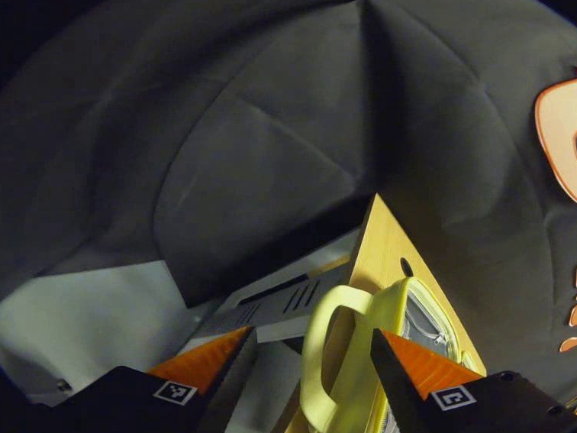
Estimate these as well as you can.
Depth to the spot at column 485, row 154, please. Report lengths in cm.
Around 36.1 centimeters.
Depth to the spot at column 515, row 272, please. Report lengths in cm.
Around 41.7 centimeters.
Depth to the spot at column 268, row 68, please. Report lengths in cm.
Around 36.3 centimeters.
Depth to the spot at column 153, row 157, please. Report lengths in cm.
Around 45.3 centimeters.
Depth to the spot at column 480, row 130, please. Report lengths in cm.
Around 34.1 centimeters.
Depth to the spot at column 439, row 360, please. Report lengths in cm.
Around 8.1 centimeters.
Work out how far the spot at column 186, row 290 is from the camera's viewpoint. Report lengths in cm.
Around 79.8 centimeters.
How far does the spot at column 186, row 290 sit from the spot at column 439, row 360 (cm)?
Around 87.4 centimeters.
